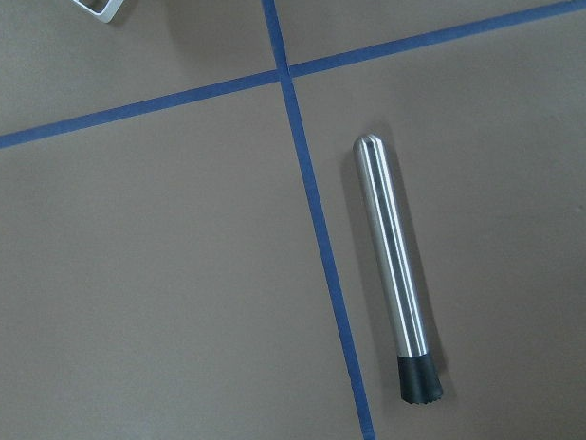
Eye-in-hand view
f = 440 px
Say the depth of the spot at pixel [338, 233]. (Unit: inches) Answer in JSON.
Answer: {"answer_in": 13.9}
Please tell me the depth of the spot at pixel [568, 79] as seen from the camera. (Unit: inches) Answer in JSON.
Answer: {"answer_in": 13.8}
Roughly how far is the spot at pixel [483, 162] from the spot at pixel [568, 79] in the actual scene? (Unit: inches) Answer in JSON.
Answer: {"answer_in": 3.7}
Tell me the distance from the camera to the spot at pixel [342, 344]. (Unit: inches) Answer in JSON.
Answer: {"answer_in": 14.0}
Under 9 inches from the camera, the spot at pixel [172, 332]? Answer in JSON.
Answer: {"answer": false}
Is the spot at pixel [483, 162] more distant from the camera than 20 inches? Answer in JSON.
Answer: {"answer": false}
